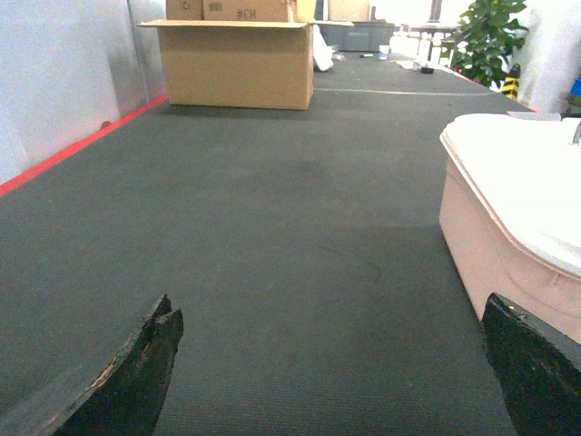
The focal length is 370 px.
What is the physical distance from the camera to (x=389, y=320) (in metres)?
0.395

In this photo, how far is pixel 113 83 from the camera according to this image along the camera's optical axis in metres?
1.048

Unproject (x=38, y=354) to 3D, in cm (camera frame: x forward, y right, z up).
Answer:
(35.5, -25.4, -12.6)

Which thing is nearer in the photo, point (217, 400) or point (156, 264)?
point (217, 400)

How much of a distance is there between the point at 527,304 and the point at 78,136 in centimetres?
100.8

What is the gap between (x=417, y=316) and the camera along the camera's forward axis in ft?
1.314

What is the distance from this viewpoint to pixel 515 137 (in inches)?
16.20

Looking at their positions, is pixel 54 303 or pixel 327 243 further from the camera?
pixel 327 243

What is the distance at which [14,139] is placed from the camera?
2.376 feet

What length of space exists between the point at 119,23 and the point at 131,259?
2.990ft

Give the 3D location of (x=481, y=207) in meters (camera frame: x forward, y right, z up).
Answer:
(0.353, 0.177, 0.018)

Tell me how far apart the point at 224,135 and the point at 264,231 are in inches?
18.84

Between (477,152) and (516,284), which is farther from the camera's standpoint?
(477,152)

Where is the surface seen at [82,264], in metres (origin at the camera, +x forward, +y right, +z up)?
(0.474, -0.281, -0.050)

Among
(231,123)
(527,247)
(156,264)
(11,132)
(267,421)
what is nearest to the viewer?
(527,247)

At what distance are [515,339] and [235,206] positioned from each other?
1.814 ft

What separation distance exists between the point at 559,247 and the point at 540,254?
1.3 centimetres

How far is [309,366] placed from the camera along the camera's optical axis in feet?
1.138

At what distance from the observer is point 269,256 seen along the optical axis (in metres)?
0.492

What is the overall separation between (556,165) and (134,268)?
48.7 centimetres

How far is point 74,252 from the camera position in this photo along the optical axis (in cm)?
49.6

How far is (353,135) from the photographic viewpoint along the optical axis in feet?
3.130

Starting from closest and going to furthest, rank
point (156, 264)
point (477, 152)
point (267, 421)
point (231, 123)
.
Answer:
point (267, 421) → point (477, 152) → point (156, 264) → point (231, 123)
